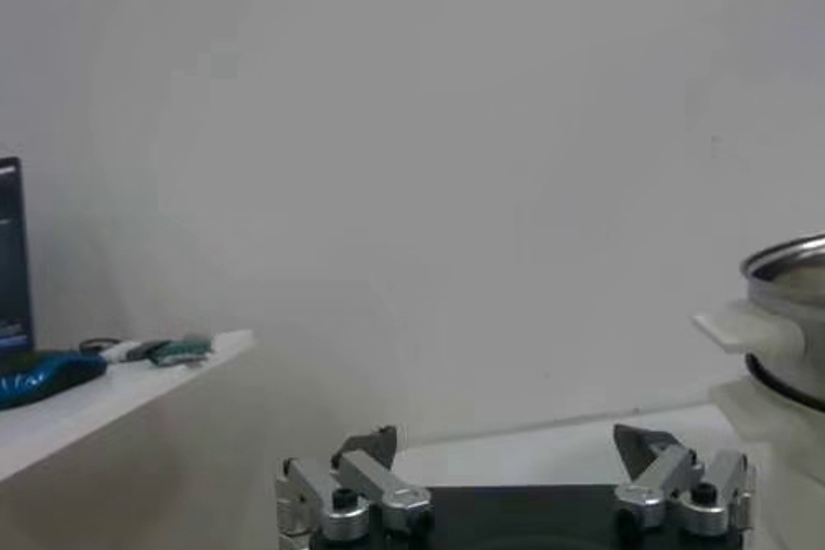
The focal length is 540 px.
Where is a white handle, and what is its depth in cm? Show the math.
Location: (746, 328)
Endpoints: (693, 322), (803, 334)
Span in pixels = √((803 − 693)² + (334 − 322)²) = 111 px
Real span ≈ 7.5 cm
Distance from the camera = focal length × real span ÷ span in pixels = 540 × 7.5 ÷ 111 = 36.5 cm
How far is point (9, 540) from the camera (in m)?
0.829
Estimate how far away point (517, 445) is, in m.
0.672
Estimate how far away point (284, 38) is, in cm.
63.4
